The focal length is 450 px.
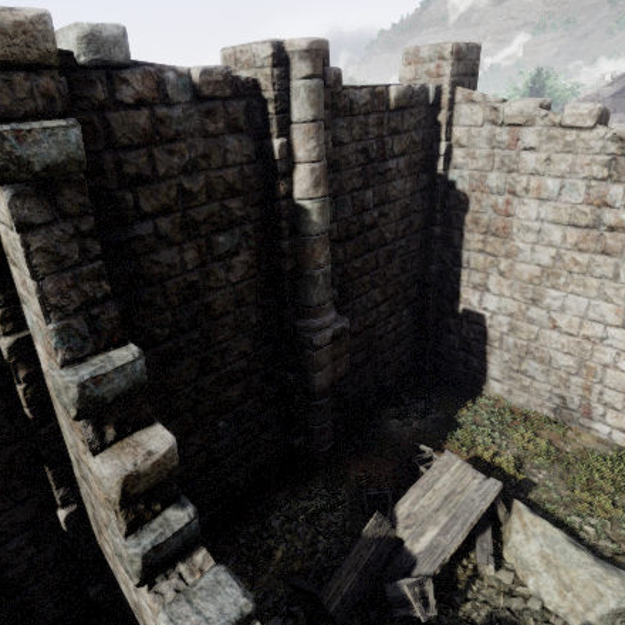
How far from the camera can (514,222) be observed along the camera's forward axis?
396 inches

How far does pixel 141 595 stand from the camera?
5.50 meters

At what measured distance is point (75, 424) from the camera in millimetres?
5143

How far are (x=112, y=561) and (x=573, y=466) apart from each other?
8.82 meters

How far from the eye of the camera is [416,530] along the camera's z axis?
7919mm

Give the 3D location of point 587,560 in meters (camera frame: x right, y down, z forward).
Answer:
(4.32, 3.87, 7.11)

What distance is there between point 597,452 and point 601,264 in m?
4.09

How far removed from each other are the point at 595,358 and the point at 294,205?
730cm

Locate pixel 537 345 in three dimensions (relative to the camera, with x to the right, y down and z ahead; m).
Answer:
(5.31, 0.77, 10.61)

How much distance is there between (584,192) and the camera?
8861 millimetres

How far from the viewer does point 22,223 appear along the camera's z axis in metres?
4.37

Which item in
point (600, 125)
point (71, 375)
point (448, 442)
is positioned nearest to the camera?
point (71, 375)

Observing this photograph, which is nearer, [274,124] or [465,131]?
[274,124]

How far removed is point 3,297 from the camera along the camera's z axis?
204 inches

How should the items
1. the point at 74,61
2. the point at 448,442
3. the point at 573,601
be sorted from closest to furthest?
the point at 74,61 < the point at 573,601 < the point at 448,442

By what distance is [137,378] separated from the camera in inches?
204

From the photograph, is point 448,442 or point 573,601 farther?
point 448,442

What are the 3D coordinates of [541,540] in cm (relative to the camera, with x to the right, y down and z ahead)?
(381, 377, 753)

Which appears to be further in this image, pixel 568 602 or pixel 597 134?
pixel 597 134

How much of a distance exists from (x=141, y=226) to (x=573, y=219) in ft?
27.1

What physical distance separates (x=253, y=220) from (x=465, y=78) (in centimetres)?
643

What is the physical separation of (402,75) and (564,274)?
19.3 feet

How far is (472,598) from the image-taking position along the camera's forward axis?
717 cm
